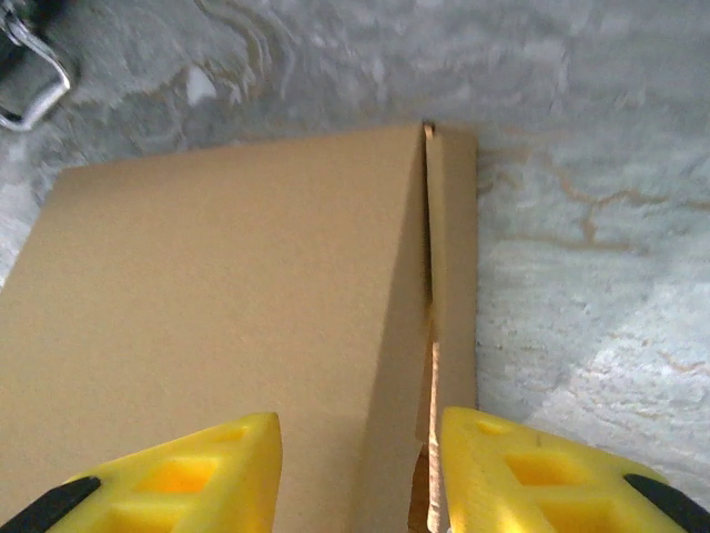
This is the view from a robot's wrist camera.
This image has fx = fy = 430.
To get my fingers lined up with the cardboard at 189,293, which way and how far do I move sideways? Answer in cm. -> 6.0 centimetres left.
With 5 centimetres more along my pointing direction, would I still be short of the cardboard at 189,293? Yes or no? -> Yes.
